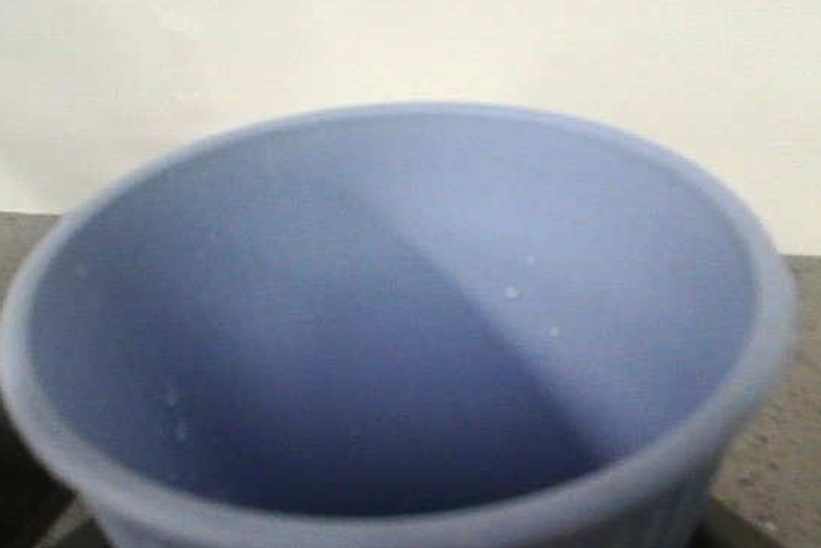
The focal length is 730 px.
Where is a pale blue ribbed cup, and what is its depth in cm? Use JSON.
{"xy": [390, 383], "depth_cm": 14.5}
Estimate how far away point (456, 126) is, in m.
0.128
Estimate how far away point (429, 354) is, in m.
0.145
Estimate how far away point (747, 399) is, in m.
0.066
